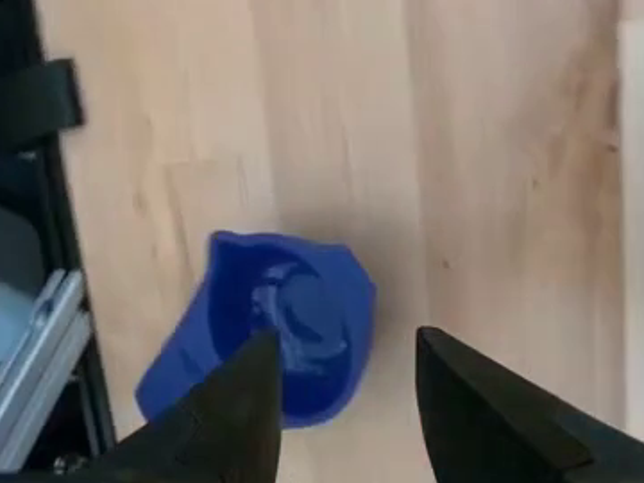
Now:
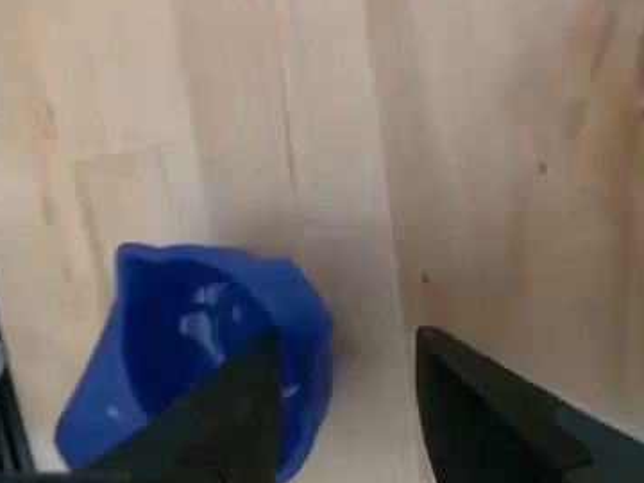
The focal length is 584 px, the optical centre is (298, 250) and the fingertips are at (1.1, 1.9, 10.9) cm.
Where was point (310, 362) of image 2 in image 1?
[353, 328]
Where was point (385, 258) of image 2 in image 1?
[416, 246]
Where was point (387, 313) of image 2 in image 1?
[417, 290]
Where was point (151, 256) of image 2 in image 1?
[240, 241]
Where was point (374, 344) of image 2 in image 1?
[405, 313]
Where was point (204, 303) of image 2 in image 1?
[274, 277]
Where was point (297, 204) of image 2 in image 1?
[350, 202]
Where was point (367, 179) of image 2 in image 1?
[404, 185]
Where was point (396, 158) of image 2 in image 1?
[427, 171]
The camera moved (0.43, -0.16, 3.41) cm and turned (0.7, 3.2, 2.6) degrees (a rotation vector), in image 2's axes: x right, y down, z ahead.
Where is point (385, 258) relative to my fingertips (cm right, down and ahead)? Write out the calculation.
Match in image 1: (416, 246)
Lens distortion: small
Without the rotation = (416, 246) rotated by (-0.7, -3.2, -2.6) degrees = (382, 249)
Parallax in y = 249 − 258 = -9 px, too small to triangulate
Depth by eye ≈ 10.5 cm
Right of the camera = (x − centre x) × depth / focal length = (385 − 298) × 10.5 / 584 = 1.6 cm
Down from the camera = (y − centre y) × depth / focal length = (258 − 250) × 10.5 / 584 = 0.1 cm
Offset = (right, down, depth) − fingertips = (1.6, 0.1, 10.5) − (1.1, 1.9, 10.9) = (0.5, -1.8, -0.4) cm
Between the fingers? maybe
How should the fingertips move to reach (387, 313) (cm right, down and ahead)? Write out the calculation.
Match in image 1: (417, 290)
Lens distortion: small
Without the rotation = (417, 290) rotated by (-0.7, -3.2, -2.6) degrees = (385, 292)
Parallax in y = 292 − 313 = -21 px
Pixels from centre = 292 − 250 = 42 px
Depth = (focal length × move down − pixels from centre × move ahead) / parallax = (584 × (-0.16) − 42 × 3.41) / (-21) = (-93.44 − 143.22) / (-21) = -236.66 / (-21) = 11.3 cm
Right of the camera = (x − centre x) × depth / focal length = (387 − 298) × 11.3 / 584 = 1.7 cm
Down from the camera = (y − centre y) × depth / focal length = (313 − 250) × 11.3 / 584 = 1.2 cm
Offset = (right, down, depth) − fingertips = (1.7, 1.2, 11.3) − (1.1, 1.9, 10.9) = (0.6, -0.7, 0.4) cm
Between the fingers? yes
